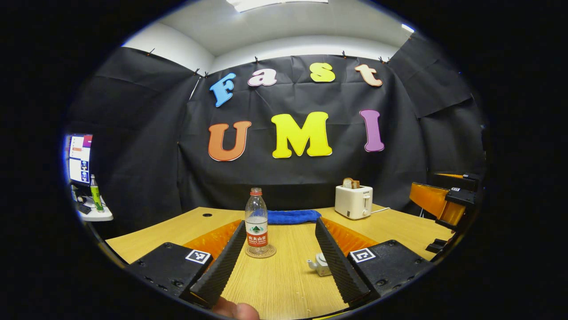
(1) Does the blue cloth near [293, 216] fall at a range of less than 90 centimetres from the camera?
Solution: Yes.
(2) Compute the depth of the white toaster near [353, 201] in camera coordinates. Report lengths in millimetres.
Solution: Around 508 millimetres.
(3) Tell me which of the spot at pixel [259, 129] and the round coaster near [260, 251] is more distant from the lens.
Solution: The spot at pixel [259, 129] sits farther back.
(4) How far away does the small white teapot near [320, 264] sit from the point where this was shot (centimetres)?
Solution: About 20.9 centimetres.
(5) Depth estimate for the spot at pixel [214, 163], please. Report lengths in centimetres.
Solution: Roughly 81.2 centimetres.
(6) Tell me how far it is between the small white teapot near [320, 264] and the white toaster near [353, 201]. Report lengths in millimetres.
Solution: Close to 370 millimetres.
